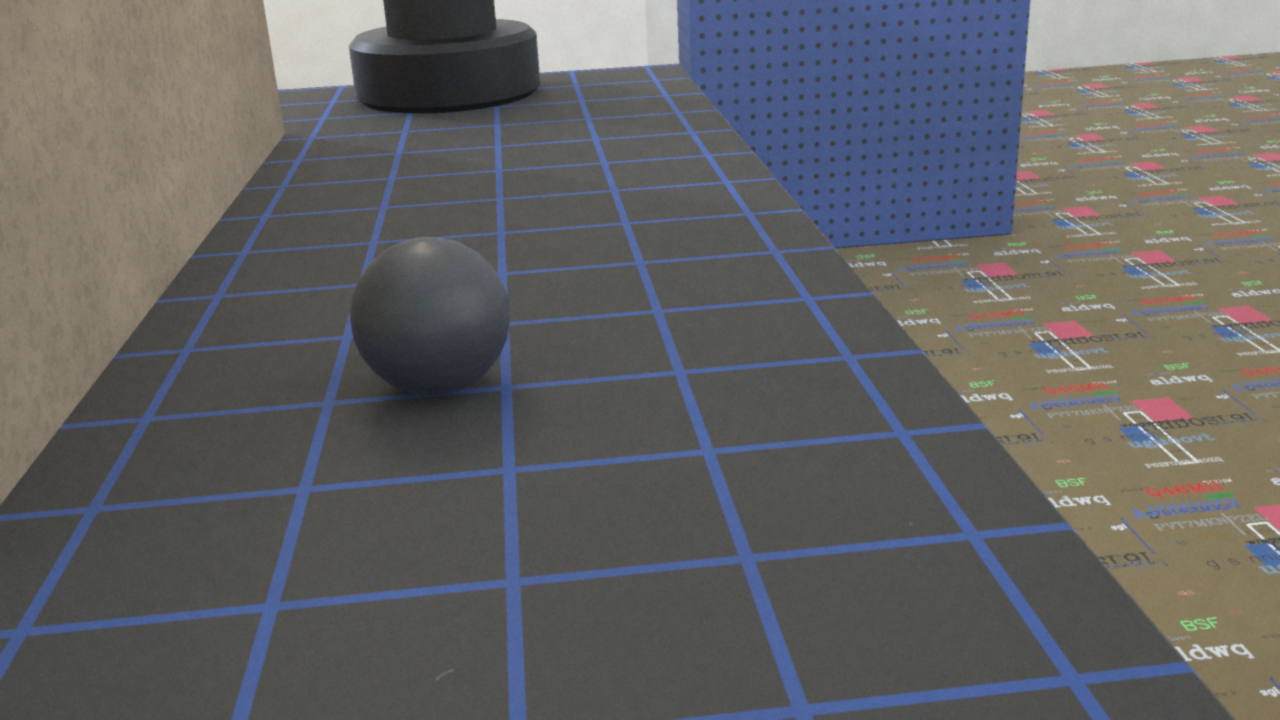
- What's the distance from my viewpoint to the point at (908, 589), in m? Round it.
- 0.22 m
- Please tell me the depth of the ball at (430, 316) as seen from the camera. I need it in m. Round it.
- 0.29 m
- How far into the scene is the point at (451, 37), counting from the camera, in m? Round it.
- 0.64 m
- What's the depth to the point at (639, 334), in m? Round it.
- 0.34 m
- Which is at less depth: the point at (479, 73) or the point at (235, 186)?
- the point at (235, 186)
